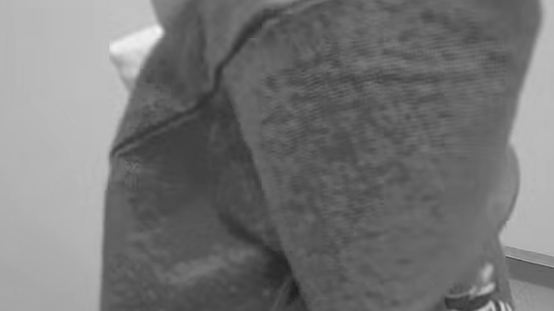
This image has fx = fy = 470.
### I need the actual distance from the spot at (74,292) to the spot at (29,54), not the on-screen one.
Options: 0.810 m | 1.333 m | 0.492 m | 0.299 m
0.299 m

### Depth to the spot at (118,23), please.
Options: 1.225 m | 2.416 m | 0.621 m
0.621 m

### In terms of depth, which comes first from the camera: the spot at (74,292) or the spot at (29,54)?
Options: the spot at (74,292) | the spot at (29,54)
the spot at (29,54)

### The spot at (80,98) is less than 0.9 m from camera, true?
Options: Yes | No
Yes

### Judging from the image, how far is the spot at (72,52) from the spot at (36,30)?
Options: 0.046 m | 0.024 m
0.046 m

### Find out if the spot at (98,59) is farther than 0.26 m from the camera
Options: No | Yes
Yes

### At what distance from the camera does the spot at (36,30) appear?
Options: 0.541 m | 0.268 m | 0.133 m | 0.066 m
0.541 m

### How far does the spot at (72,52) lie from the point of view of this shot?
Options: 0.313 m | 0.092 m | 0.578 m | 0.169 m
0.578 m

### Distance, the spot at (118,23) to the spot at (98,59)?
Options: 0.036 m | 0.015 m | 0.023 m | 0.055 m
0.055 m

